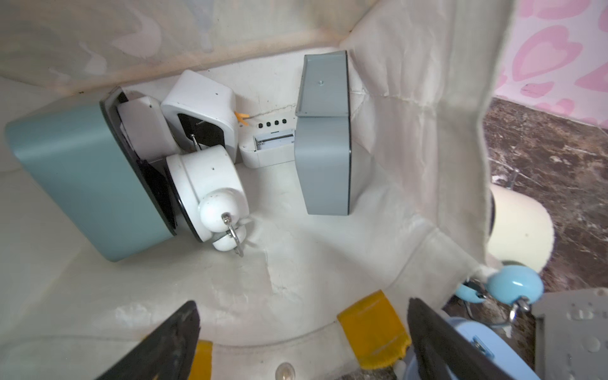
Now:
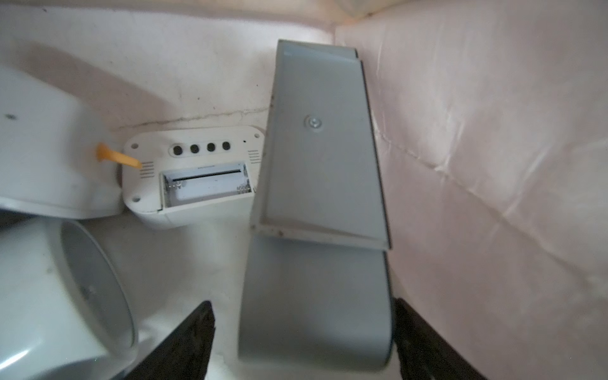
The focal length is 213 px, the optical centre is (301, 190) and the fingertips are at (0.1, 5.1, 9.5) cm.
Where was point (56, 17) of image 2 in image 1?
[211, 72]
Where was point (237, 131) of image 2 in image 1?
[289, 113]
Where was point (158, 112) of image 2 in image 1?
[249, 110]
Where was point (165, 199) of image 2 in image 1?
[256, 148]
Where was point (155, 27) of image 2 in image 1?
[248, 67]
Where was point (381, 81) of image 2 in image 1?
[358, 62]
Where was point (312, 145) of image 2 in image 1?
[321, 92]
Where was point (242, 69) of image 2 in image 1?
[289, 80]
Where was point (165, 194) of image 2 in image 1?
[256, 146]
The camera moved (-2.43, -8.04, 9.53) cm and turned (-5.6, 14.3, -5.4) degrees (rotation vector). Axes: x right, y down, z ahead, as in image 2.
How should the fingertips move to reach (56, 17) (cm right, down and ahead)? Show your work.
Match in image 1: (211, 72)
Lens distortion: small
With the camera's turn undone = (211, 72) rotated by (5.6, -14.3, 5.4) degrees = (146, 9)
Disparity in x = 146 - 56 = 90 px
Pixels from centre = 146 - 301 = -155 px
Depth = (focal length * move right - pixels from centre * move ahead) / disparity = (213 * (-2.43) - (-155) * 9.53) / 90 = (-517.59 - (-1477.15)) / 90 = 959.56 / 90 = 10.7 cm
Right of the camera ~ -12.3 cm
Down from the camera ~ -8.1 cm
Offset = (right, down, depth) - fingertips = (-12.3, -8.1, 10.7) - (0.1, 5.1, 9.5) = (-12.4, -13.2, 1.2) cm
Is that point where the fingertips would close? no
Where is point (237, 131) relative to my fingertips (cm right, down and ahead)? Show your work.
Match in image 1: (289, 113)
Lens distortion: small, but non-square pixels can throw off triangulation
Depth by eye ~ 15.5 cm
Right of the camera ~ -4.7 cm
Down from the camera ~ -4.0 cm
Offset = (right, down, depth) - fingertips = (-4.7, -4.0, 15.5) - (0.1, 5.1, 9.5) = (-4.8, -9.1, 6.0) cm
Is that point where the fingertips would close? no
